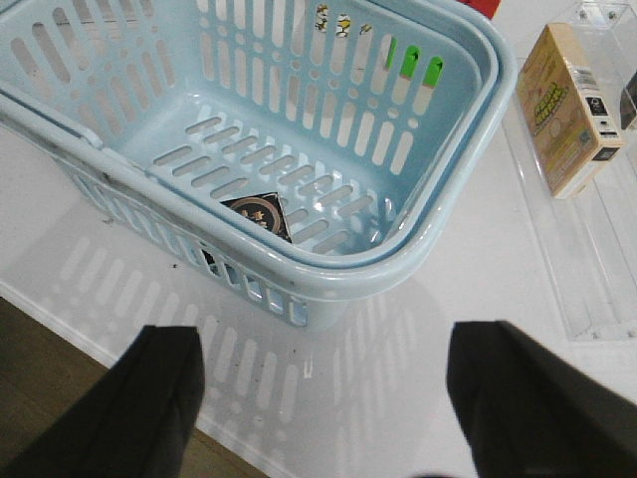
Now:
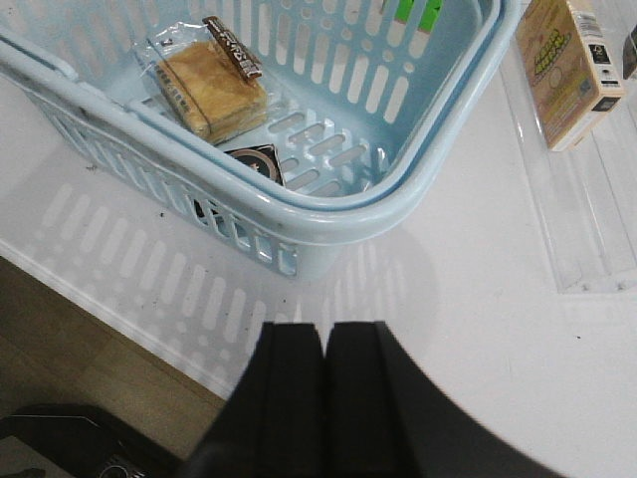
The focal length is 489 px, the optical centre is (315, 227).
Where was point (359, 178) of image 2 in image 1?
[368, 228]
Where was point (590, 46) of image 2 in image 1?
[587, 99]
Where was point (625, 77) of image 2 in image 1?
[623, 127]
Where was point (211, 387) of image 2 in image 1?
[222, 441]
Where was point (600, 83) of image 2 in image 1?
[599, 134]
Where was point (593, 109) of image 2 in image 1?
[594, 158]
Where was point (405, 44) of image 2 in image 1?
[409, 102]
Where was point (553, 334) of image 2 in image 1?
hidden
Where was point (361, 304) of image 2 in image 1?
[372, 353]
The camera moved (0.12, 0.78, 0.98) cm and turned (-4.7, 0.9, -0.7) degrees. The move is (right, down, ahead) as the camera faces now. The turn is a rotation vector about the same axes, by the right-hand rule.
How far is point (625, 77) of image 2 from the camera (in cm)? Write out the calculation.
Same point in image 1: (623, 127)
Lens distortion: small
Corrected for the turn = (623, 127) rotated by (4.7, -0.9, 0.7) degrees = (620, 89)
Shift in y = 89 − 77 = 12 px
Pixels from centre = 89 − 227 = -138 px
Depth = (focal length × move down − pixels from centre × move ahead) ÷ shift = (489 × 0.78 − (-138) × 0.98) ÷ 12 = (381.42 − (-135.24)) ÷ 12 = 516.66 ÷ 12 = 43.1 cm
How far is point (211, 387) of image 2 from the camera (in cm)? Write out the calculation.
Same point in image 1: (222, 441)
Lens distortion: small
Corrected for the turn = (222, 441) rotated by (4.7, -0.9, 0.7) degrees = (215, 394)
Shift in y = 394 − 387 = 7 px, too small to triangulate
Depth by eye ≈ 36.0 cm
